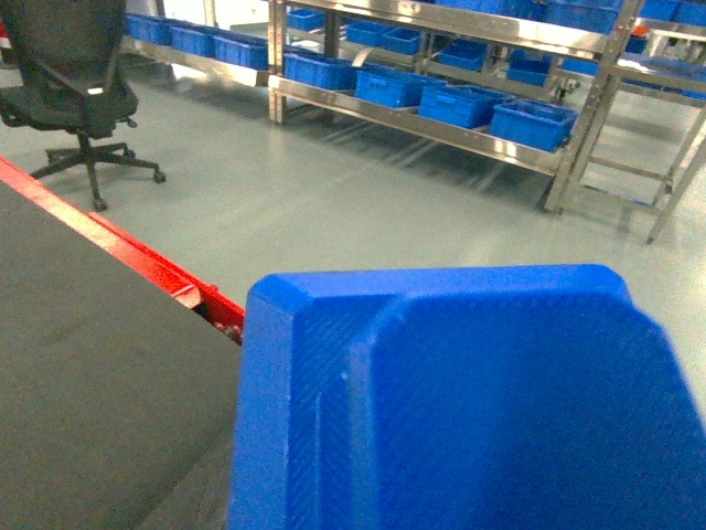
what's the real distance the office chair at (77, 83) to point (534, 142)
2148 mm or so.
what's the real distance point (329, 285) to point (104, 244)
566 mm or so.
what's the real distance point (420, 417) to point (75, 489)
356 mm or so.
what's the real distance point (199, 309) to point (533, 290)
493 mm or so.
